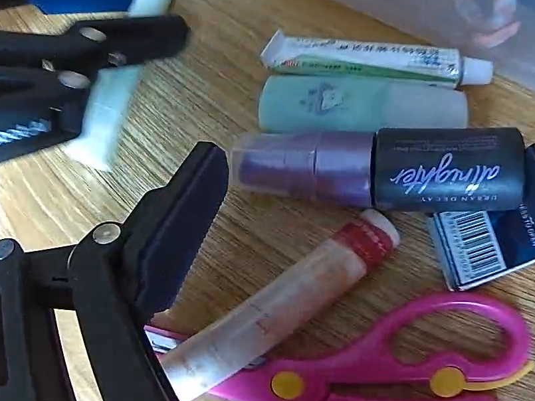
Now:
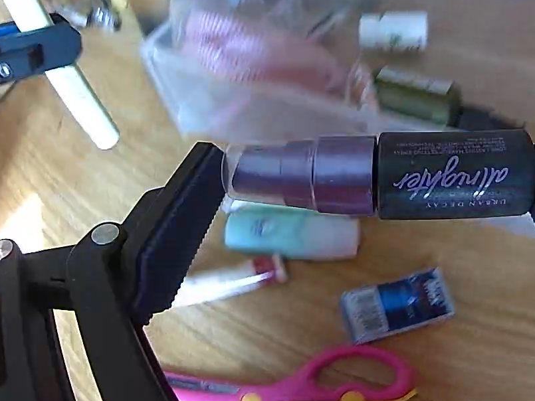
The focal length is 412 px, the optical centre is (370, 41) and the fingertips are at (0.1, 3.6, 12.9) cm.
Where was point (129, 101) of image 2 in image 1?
out of view
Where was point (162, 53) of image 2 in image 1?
out of view
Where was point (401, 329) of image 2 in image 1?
[523, 265]
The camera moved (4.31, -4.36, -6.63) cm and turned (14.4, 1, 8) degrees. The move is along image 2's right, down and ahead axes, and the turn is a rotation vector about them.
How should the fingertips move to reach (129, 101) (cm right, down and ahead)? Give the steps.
Match in image 1: out of view, so can't triangulate
Estimated depth ≈ 28.8 cm
Right of the camera ≈ -19.4 cm
Down from the camera ≈ 4.8 cm
Offset = (right, down, depth) − fingertips = (-19.4, 4.8, 28.8) − (0.1, 3.6, 12.9) = (-19.5, 1.2, 15.9) cm
Would the fingertips close on that exact spot? no
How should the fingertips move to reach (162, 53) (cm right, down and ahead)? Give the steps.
Match in image 1: out of view, so can't triangulate
Estimated depth ≈ 21.3 cm
Right of the camera ≈ -11.8 cm
Down from the camera ≈ 0.7 cm
Offset = (right, down, depth) − fingertips = (-11.8, 0.7, 21.3) − (0.1, 3.6, 12.9) = (-11.9, -2.9, 8.4) cm
Would the fingertips close on that exact spot? no
